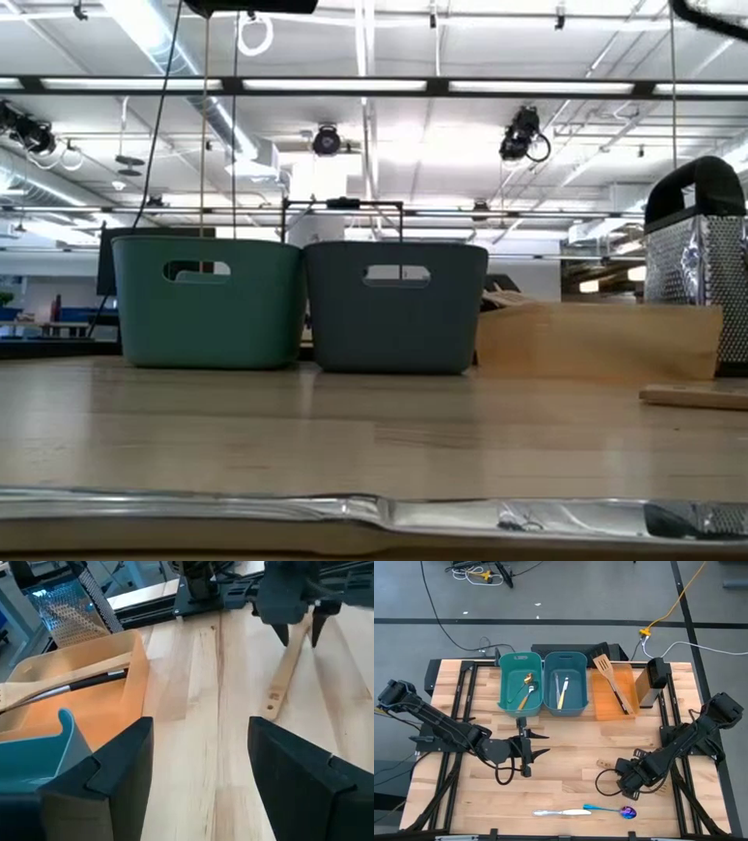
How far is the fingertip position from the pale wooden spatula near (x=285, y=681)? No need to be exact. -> about 14 inches
